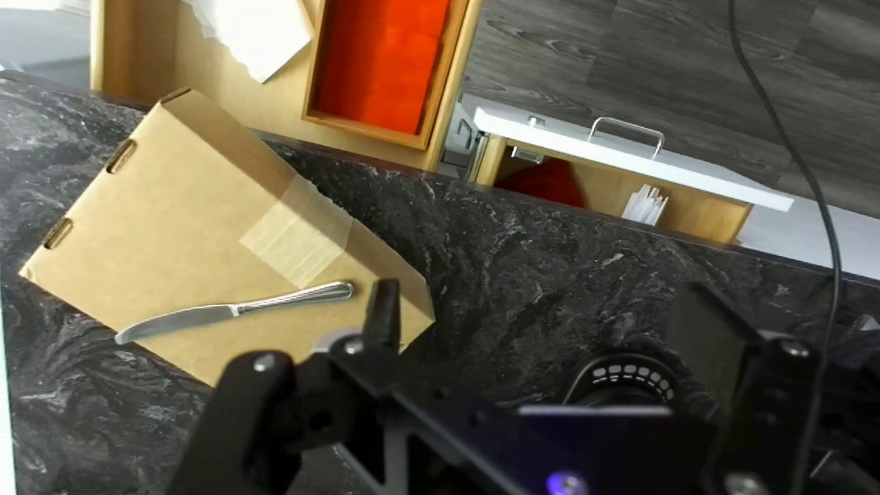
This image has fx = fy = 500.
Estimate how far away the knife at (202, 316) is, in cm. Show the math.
True size ≈ 22.9 cm
Edge pixels: (118, 333), (352, 287)
Apparent size = √((352 − 118)² + (333 − 287)²) = 238 px
Distance = focal length × true size / apparent size = 500 × 22.9 / 238 = 48.1 cm
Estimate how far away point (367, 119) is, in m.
0.64
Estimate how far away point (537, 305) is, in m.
0.63
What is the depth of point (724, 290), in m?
0.66
